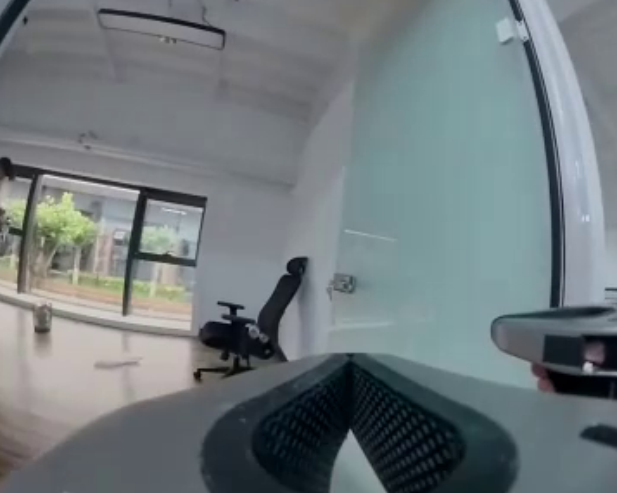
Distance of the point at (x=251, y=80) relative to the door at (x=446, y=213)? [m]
About 3.431 meters.
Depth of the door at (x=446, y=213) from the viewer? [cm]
Close to 66.5 centimeters.
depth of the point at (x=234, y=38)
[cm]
About 240.5 centimeters.
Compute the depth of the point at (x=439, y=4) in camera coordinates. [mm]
Depth: 702 millimeters.
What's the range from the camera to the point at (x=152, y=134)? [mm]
Roughly 2976 millimeters from the viewpoint.
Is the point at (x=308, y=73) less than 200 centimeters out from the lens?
Nope
